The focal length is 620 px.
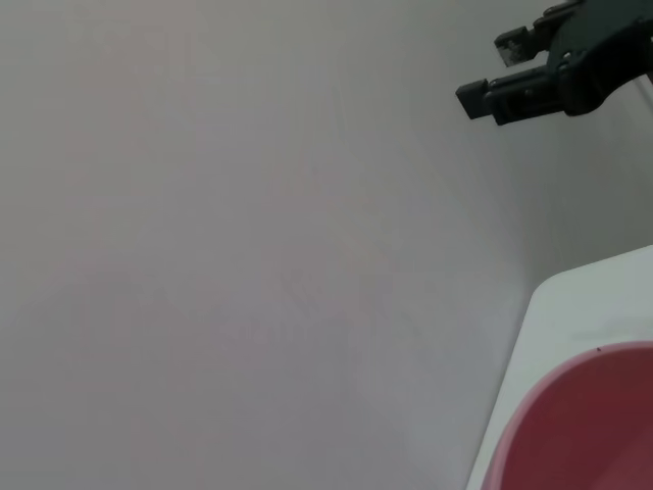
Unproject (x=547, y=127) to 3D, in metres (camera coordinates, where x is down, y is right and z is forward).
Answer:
(-0.156, 0.293, 0.807)

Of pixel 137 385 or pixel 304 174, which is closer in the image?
pixel 137 385

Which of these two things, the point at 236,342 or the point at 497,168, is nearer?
the point at 236,342

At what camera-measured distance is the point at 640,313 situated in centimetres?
51.2

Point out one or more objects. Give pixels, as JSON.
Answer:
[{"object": "pink bowl", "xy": [586, 429]}]

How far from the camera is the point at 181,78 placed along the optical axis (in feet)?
1.413

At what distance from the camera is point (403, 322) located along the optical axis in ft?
1.691

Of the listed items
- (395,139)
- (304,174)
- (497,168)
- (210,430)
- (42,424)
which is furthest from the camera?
(497,168)

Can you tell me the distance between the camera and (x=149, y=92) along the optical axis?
41.1 cm

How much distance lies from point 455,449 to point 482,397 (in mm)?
63

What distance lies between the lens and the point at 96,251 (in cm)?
35.7

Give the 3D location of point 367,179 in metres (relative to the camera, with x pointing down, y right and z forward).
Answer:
(-0.060, 0.042, 0.540)

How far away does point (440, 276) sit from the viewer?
0.567 meters

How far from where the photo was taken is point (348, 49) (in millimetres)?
569

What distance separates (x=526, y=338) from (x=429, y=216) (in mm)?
148

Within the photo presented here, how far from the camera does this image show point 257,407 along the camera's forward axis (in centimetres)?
40.0

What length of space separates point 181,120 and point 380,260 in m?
0.200

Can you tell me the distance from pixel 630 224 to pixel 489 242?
13.64 inches
